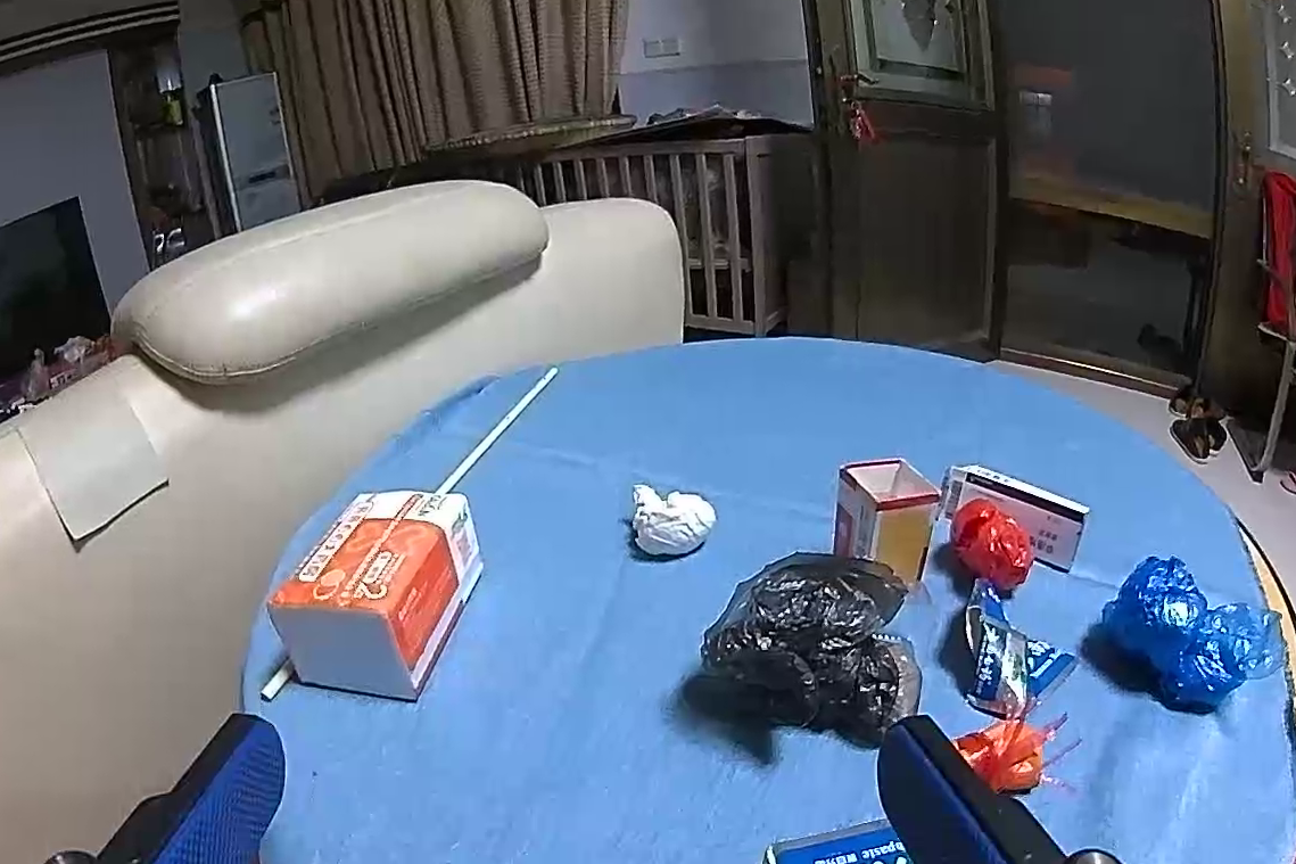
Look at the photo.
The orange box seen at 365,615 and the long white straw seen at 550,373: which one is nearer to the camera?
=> the orange box
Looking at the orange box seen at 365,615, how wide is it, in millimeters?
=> about 107 millimeters
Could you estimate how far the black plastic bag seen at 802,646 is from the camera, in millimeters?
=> about 362 millimeters
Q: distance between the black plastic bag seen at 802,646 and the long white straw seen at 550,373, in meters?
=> about 0.623 meters
